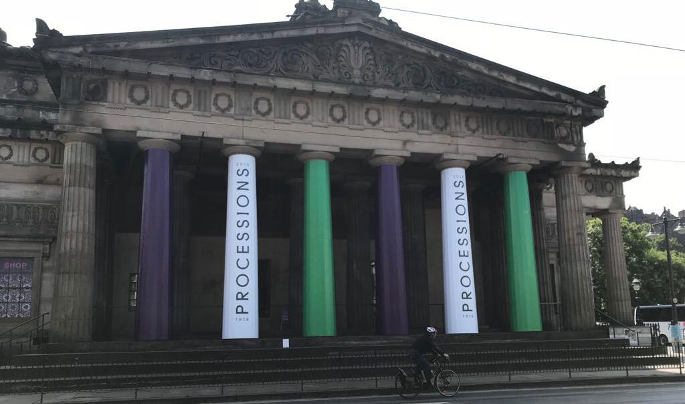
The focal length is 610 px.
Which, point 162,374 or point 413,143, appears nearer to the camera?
point 162,374

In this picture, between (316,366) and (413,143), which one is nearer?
(316,366)

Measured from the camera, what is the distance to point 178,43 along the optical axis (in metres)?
22.3

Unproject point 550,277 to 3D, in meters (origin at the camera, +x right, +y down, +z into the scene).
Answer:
(10.65, 3.89, 31.36)

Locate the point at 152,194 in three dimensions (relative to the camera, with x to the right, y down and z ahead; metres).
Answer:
(-6.71, -0.27, 21.66)

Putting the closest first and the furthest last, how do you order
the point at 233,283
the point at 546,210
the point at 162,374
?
the point at 162,374 → the point at 233,283 → the point at 546,210

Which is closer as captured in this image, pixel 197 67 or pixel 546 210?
pixel 197 67

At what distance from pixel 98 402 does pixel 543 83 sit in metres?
21.4

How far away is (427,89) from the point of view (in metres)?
25.3

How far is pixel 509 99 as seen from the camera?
26078 millimetres

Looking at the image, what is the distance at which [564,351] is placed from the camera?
21.7 meters

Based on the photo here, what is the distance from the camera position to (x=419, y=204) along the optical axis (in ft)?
99.7

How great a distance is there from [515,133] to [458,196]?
4.11 m

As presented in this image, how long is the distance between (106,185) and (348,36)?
12218mm

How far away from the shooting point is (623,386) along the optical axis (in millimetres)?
17656

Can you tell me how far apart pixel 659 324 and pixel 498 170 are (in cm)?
2041

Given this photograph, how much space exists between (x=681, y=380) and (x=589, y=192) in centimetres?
1546

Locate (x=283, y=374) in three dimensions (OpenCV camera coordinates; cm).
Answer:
(-175, 518, 1834)

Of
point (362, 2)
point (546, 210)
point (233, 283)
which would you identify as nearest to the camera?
point (233, 283)

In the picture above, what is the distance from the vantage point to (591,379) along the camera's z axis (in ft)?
59.3

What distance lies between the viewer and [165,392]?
1619cm

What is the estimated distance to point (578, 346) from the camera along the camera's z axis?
914 inches

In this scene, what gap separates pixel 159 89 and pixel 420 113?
10381mm
